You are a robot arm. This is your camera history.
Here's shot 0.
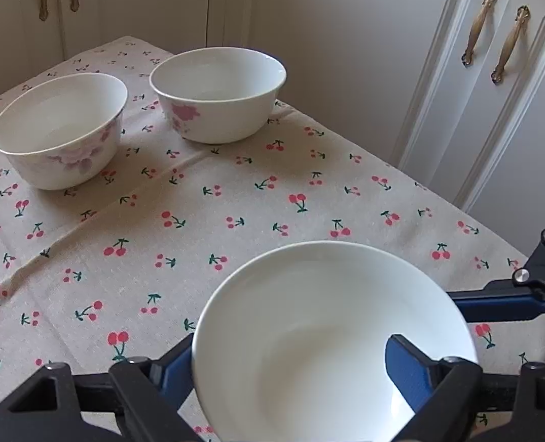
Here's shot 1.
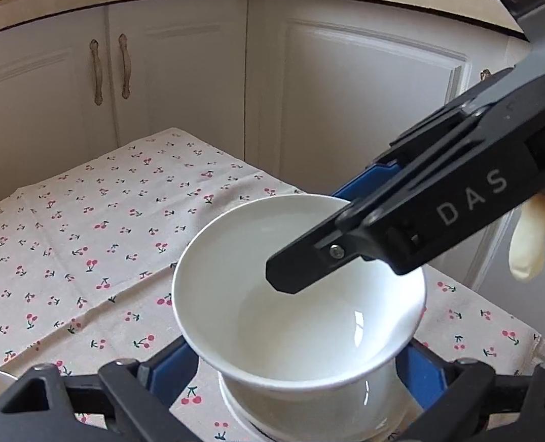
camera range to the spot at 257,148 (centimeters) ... 106
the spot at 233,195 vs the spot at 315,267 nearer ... spot at 315,267
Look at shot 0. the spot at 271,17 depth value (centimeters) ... 73
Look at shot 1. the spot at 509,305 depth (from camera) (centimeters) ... 65
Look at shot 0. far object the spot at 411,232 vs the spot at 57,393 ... spot at 411,232
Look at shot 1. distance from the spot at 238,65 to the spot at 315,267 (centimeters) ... 92
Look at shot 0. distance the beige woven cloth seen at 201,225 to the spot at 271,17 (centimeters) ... 66
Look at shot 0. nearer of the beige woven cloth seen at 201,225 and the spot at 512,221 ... beige woven cloth seen at 201,225
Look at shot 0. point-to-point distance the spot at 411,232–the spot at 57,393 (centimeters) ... 24
